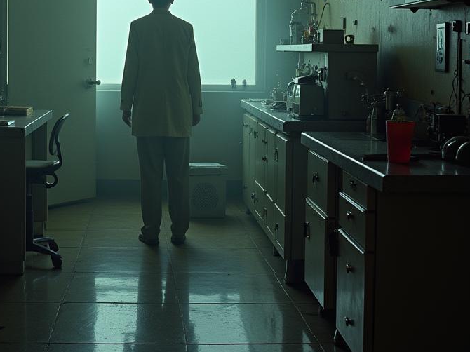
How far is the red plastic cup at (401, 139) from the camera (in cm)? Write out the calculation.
Edge pixels: (399, 120), (398, 164)
Physical size ≈ 17.1 cm
Apparent size = sqrt((399 - 398)^2 + (164 - 120)^2) = 44 px
Focal length ≈ 810 px
Depth = focal length * physical size / apparent size = 810 * 17.1 / 44 = 314.8 cm
